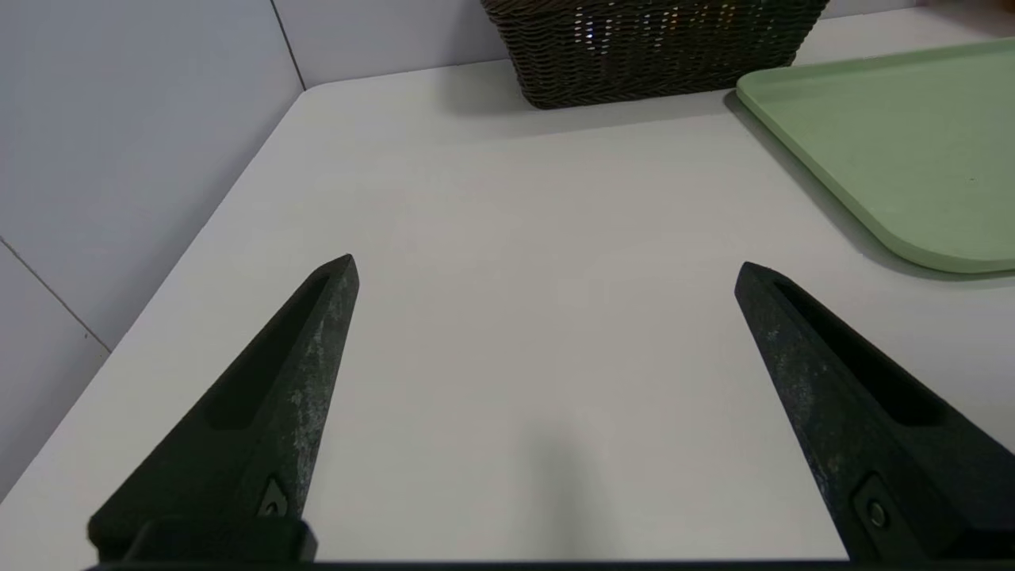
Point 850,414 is 112 millimeters above the table.
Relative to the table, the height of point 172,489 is 132 millimeters.
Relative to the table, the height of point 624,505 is 0 millimeters.
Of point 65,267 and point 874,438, point 65,267 is lower.
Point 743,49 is 36 millimeters above the table.
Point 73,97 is 109 millimeters above the table.
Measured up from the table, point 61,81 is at 118 millimeters.
